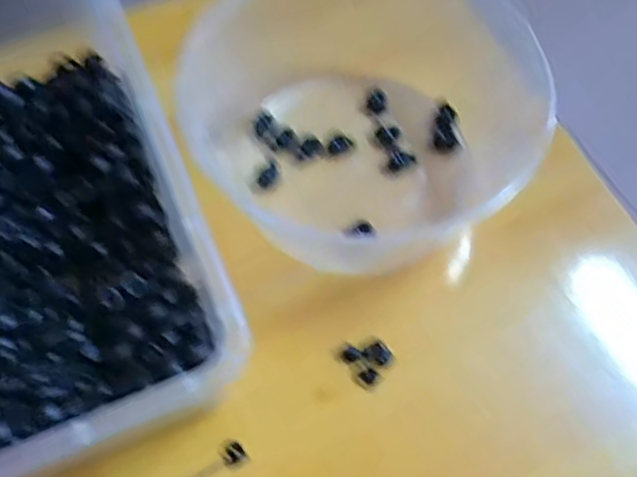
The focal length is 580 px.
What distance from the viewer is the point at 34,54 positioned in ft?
1.325

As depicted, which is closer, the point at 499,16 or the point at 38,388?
the point at 38,388

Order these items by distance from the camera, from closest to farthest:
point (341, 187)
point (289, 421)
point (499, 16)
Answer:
point (289, 421) → point (341, 187) → point (499, 16)

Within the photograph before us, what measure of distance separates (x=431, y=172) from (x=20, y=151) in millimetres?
292

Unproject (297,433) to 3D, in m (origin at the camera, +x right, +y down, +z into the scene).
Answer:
(-0.013, 0.125, 0.370)

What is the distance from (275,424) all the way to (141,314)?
0.110 meters

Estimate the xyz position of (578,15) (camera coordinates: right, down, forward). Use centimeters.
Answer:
(70.2, -60.4, 156.5)

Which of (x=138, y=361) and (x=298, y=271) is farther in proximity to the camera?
(x=298, y=271)

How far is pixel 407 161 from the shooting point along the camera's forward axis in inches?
17.33

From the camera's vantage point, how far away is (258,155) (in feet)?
1.452

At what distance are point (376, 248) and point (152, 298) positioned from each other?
155 millimetres

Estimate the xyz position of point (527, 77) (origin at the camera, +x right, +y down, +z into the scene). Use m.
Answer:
(0.603, -0.464, 1.668)

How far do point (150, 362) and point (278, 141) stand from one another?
198mm

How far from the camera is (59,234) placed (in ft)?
1.270

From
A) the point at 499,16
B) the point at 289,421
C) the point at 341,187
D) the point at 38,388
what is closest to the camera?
the point at 38,388

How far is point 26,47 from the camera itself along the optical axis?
0.404 m

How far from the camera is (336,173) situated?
44.1 centimetres

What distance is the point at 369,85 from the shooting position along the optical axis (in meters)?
0.462

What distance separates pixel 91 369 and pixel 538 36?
5.727 feet

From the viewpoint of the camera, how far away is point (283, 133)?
446mm

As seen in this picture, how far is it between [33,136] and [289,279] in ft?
0.646

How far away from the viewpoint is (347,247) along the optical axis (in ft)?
1.348

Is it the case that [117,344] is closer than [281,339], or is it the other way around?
[117,344]
